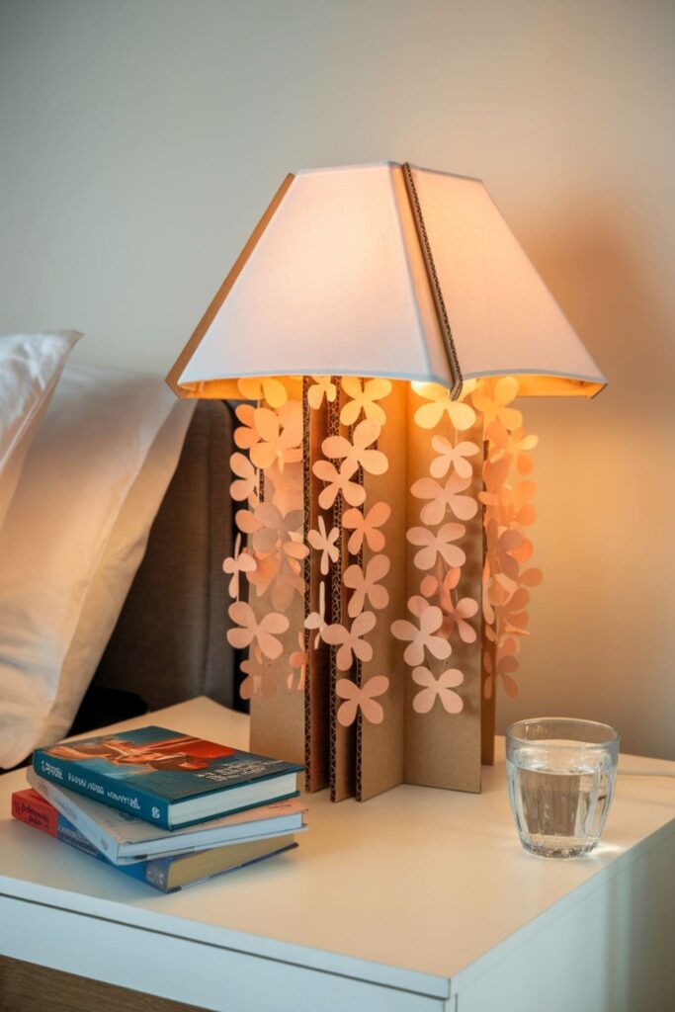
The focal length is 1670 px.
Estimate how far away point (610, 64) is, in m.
1.393
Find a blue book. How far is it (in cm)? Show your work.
Location: (158, 866)
Edge pixels: (14, 816), (292, 849)
Span in pixels = √((292 − 14)² + (849 − 816)²) = 280 px
True span ≈ 18.1 cm
Distance = focal length × true span ÷ span in pixels = 1670 × 18.1 ÷ 280 = 108.0 cm
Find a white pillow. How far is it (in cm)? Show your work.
Location: (117, 571)
Edge pixels: (46, 744), (186, 401)
Span in pixels = √((186 − 46)² + (744 − 401)²) = 370 px
True span ≈ 32.5 cm
Distance = focal length × true span ÷ span in pixels = 1670 × 32.5 ÷ 370 = 146.7 cm
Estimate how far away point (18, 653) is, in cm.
137.0
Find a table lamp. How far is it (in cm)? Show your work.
Location: (379, 465)
Edge pixels: (379, 790), (389, 162)
Span in pixels = √((389 − 379)² + (790 − 162)²) = 628 px
True span ≈ 46.4 cm
Distance = focal length × true span ÷ span in pixels = 1670 × 46.4 ÷ 628 = 123.4 cm
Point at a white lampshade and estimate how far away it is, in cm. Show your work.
Location: (383, 293)
Edge pixels: (219, 290), (550, 295)
Span in pixels = √((550 − 219)² + (295 − 290)²) = 331 px
True span ≈ 23.3 cm
Distance = focal length × true span ÷ span in pixels = 1670 × 23.3 ÷ 331 = 117.6 cm
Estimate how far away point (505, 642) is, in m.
1.291
